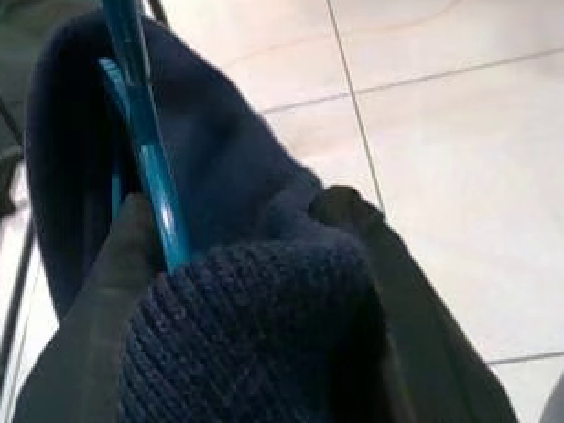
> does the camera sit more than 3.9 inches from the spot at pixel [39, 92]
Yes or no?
Yes
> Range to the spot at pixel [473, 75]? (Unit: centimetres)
The spot at pixel [473, 75] sits about 125.5 centimetres away.
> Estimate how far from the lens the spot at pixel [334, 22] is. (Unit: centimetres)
Maybe 144.2 centimetres.
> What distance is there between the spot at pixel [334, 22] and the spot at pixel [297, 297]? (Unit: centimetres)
It's about 143.3 centimetres.
